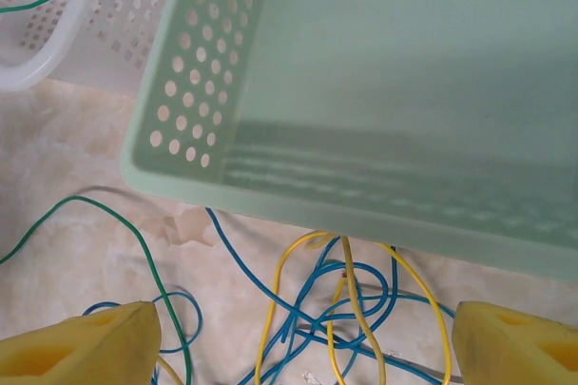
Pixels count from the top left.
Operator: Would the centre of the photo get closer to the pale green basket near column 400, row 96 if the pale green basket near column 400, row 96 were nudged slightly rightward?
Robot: no
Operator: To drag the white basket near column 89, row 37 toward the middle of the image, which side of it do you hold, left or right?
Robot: right
